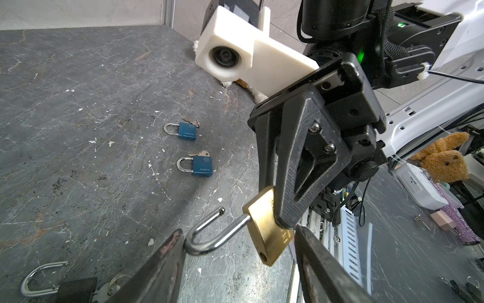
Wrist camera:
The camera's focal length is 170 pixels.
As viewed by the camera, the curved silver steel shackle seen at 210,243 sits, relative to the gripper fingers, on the left.
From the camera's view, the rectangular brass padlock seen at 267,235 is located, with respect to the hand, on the right.
